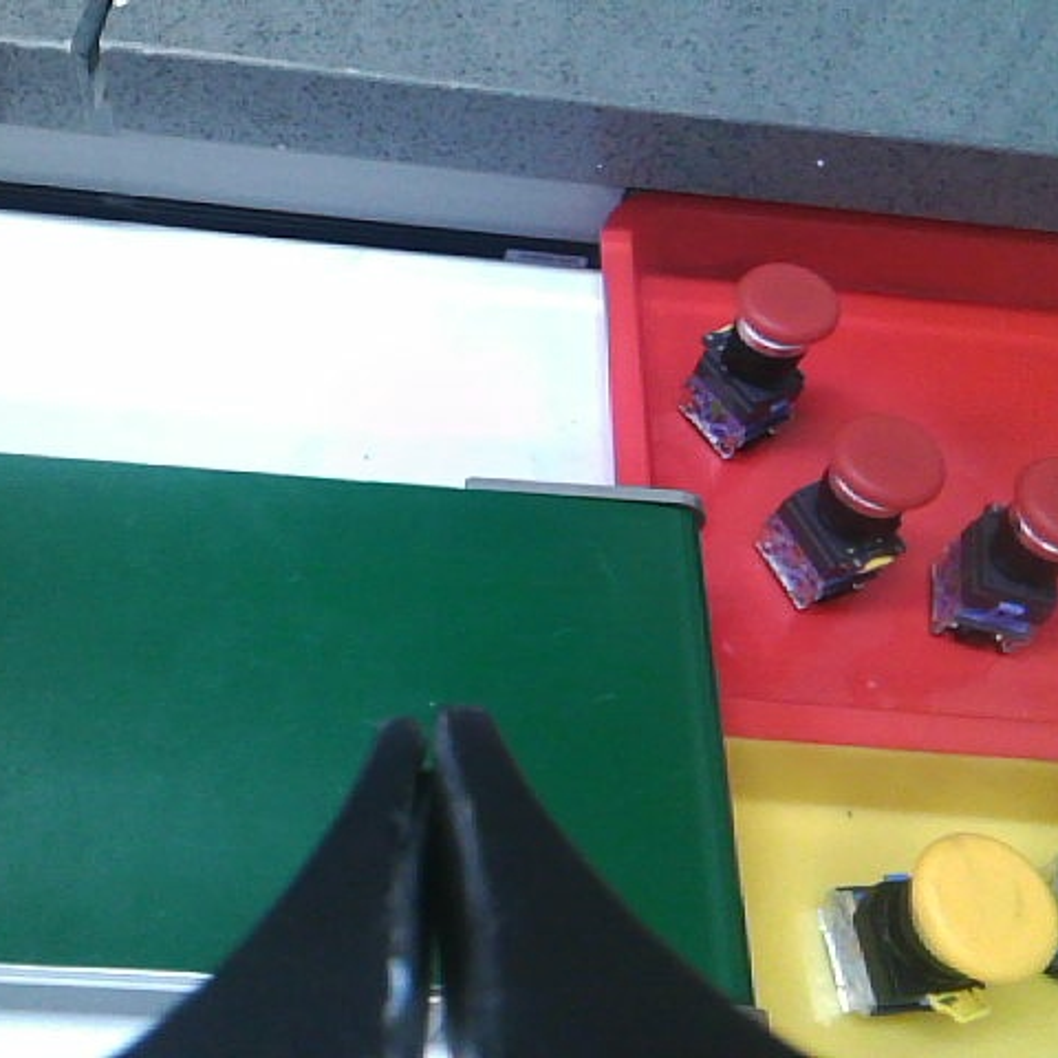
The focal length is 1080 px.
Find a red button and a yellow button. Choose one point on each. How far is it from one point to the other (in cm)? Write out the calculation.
Red button: at (790, 303), depth ~ 39.4 cm
Yellow button: at (981, 904), depth ~ 28.2 cm
Offset across the image ~ 17.6 cm
Depth offset = 39.4 - 28.2 = 11.2 cm
Distance = sqrt(offset across the image**2 + depth offset**2) = sqrt(17.6**2 + 11.2**2) = 20.9 cm
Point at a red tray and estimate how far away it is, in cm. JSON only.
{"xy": [990, 336], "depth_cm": 49.9}
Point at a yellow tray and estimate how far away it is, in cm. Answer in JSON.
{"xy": [829, 816], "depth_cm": 37.0}
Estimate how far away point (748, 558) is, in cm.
42.3
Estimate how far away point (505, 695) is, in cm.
31.3
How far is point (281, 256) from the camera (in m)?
0.49
